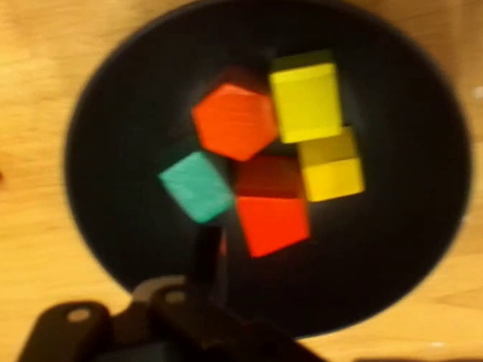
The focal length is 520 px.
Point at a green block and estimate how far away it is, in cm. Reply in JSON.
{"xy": [197, 186], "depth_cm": 25.6}
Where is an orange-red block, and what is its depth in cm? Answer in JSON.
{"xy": [234, 122], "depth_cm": 24.3}
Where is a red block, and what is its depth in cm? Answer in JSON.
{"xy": [274, 223], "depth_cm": 25.5}
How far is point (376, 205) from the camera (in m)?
0.27
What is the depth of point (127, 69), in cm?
21.9
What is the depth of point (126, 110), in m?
0.25
